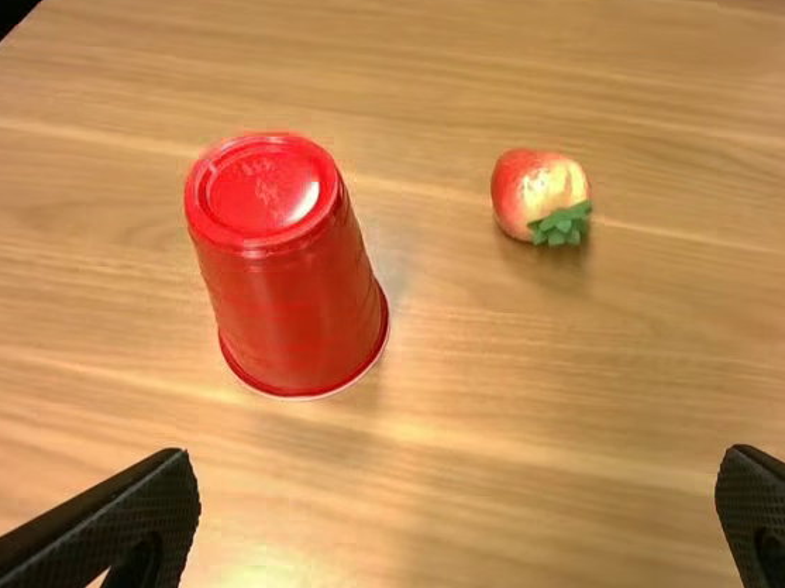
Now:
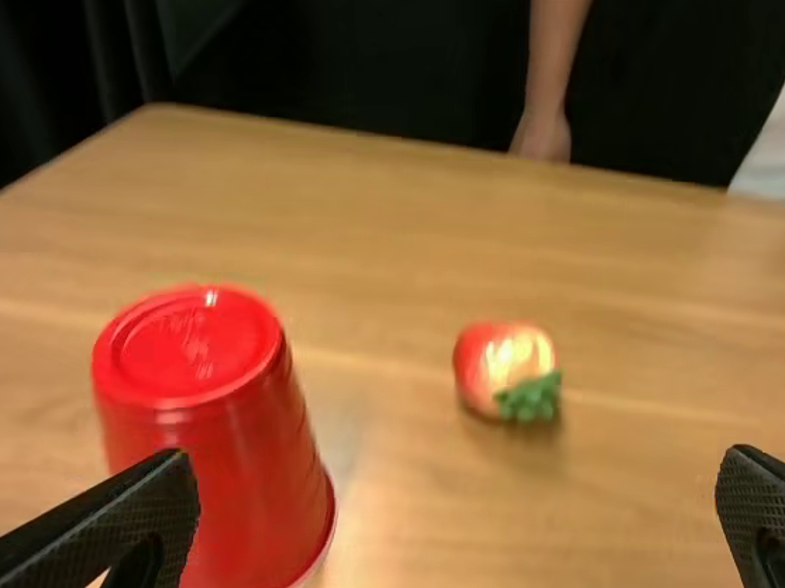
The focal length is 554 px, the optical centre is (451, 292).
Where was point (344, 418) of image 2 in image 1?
[393, 239]
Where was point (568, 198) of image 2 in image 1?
[622, 1]
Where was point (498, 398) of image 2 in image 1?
[531, 225]
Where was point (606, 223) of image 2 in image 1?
[660, 33]
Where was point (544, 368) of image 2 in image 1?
[576, 199]
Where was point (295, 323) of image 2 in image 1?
[338, 150]
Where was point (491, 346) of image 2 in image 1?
[527, 177]
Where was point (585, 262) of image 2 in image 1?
[631, 81]
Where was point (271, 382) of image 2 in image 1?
[334, 223]
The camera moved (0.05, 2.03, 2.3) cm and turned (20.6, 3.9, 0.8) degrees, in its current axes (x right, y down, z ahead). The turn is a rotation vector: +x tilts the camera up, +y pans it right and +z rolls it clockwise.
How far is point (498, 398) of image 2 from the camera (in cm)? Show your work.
Match in image 1: (531, 225)
Lens distortion: small
Without the rotation = (531, 225) rotated by (-20.6, -3.9, -0.8) degrees = (494, 426)
Shift in y = 426 - 398 = 28 px
Pixels from centre = 426 - 292 = 134 px
Depth = (focal length × move down - pixels from centre × move ahead) / shift = (554 × 2.03 - 134 × 2.3) / 28 = (1124.62 - 308.2) / 28 = 816.42 / 28 = 29.2 cm
